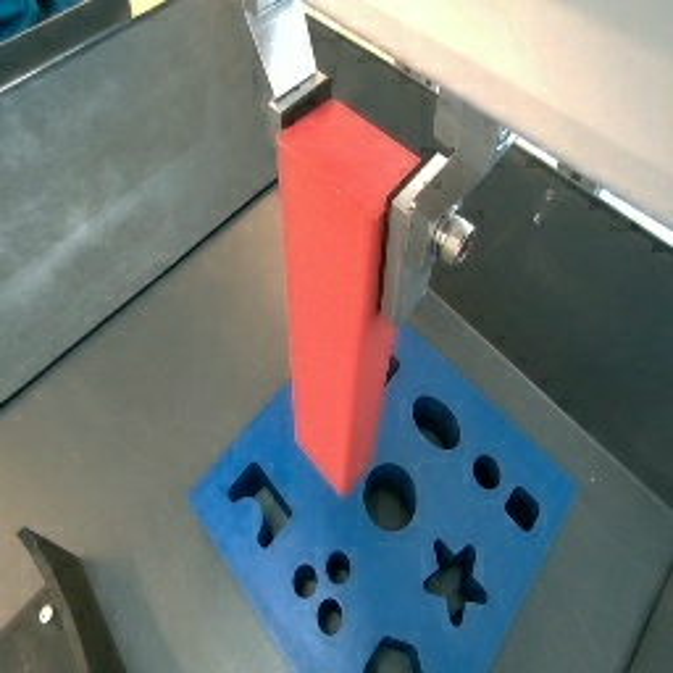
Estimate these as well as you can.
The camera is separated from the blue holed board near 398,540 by 318 mm.
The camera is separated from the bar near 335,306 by 147 mm.
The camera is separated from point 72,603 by 311 mm.
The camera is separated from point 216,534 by 324 mm.
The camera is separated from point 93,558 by 368 mm.
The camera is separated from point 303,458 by 349 mm.
